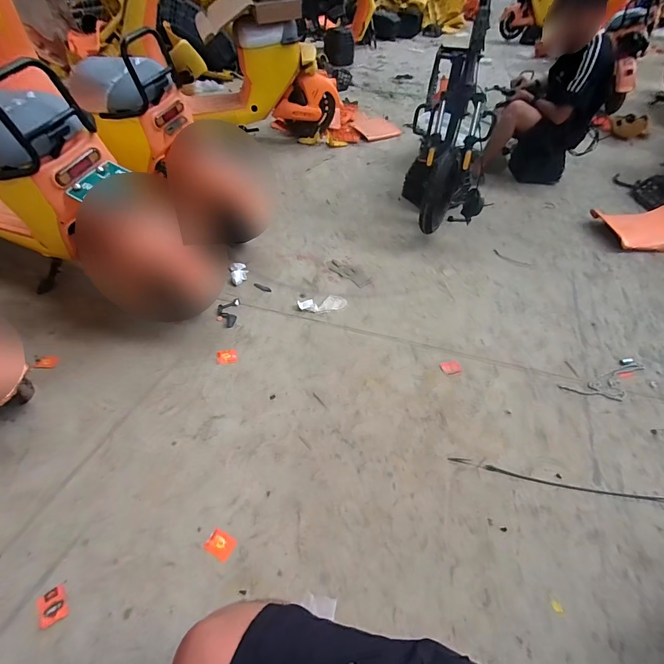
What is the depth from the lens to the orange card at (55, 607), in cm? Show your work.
Opposite edges: (62, 585), (40, 629)
Real span parallel to the image plane ≈ 11.0 cm
Apparent span = √((62 - 40)² + (629 - 585)²) = 49 px
Focal length ≈ 350 px
Depth = focal length · real span / apparent span = 350 · 11.0 / 49 = 78.6 cm
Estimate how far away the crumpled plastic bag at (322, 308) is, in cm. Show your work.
Opposite edges: (297, 308), (346, 301)
Real span parallel to the image plane ≈ 20.3 cm
Apparent span = √((346 - 297)² + (308 - 301)²) = 49 px
Depth = focal length · real span / apparent span = 350 · 20.3 / 49 = 145.0 cm
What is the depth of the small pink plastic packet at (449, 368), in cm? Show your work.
Opposite edges: (440, 367), (461, 367)
Real span parallel to the image plane ≈ 7.7 cm
Apparent span = 461 - 440 = 21 px
Depth = focal length · real span / apparent span = 350 · 7.7 / 21 = 128.3 cm
